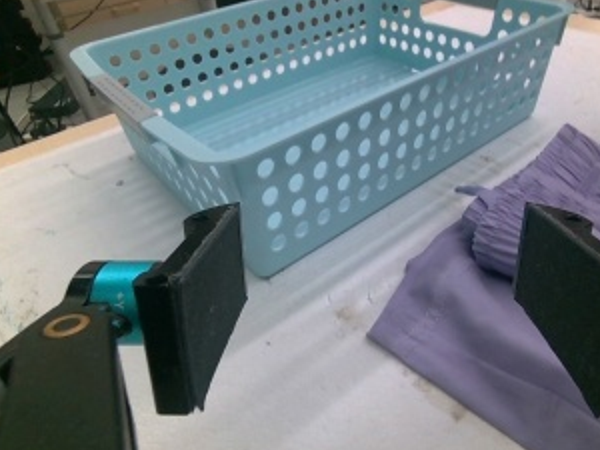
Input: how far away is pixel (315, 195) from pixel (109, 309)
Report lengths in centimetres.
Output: 15.6 centimetres
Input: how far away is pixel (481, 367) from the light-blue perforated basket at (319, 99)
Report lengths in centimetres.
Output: 28.9 centimetres
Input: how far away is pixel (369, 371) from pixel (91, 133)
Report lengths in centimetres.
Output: 34.8 centimetres
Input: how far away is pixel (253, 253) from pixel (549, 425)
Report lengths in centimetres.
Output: 15.2 centimetres
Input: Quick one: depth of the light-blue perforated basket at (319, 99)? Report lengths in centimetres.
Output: 39.9 centimetres
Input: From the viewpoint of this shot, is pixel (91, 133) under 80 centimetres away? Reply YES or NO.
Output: YES
